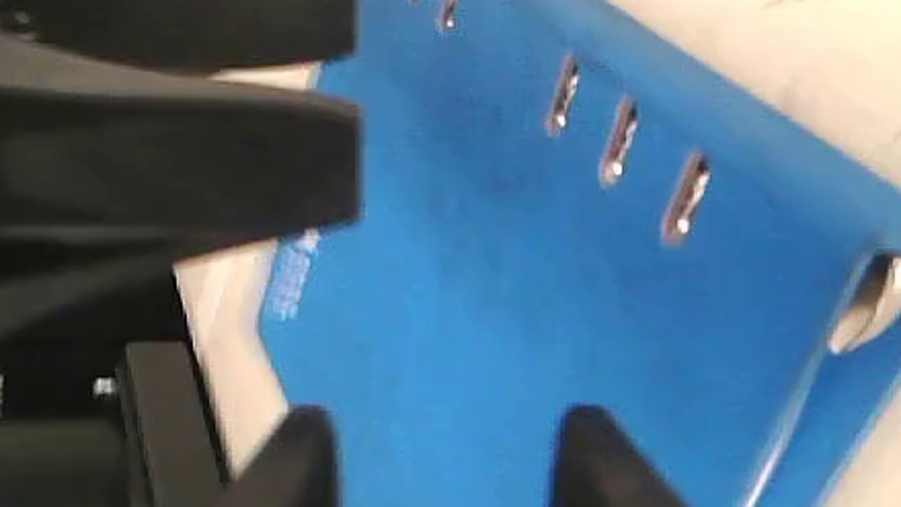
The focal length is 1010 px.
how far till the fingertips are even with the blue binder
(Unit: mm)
Around 59 mm
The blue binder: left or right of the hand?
Right
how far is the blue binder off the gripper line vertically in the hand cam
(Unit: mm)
Up by 9 mm
